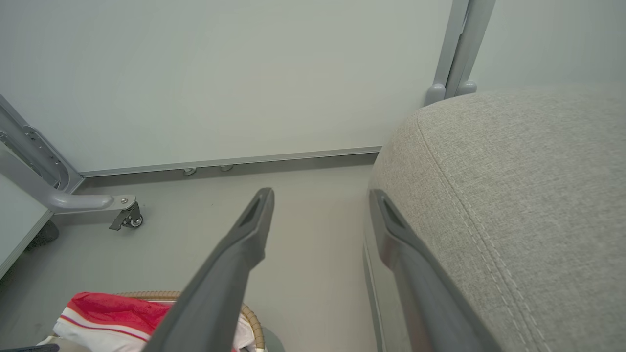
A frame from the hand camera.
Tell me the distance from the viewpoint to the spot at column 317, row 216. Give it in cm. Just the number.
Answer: 58.5
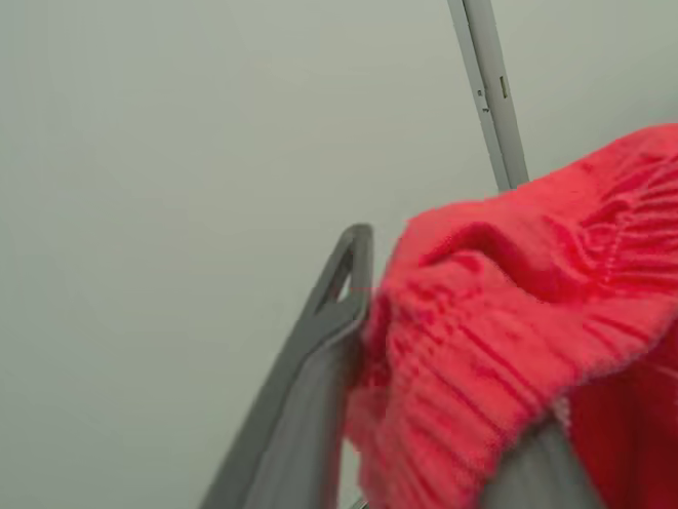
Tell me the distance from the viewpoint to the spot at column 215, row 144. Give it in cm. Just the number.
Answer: 51.2
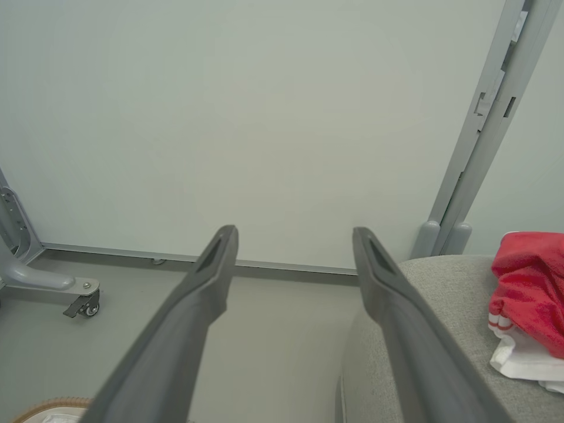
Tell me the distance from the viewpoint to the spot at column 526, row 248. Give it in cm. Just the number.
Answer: 25.0
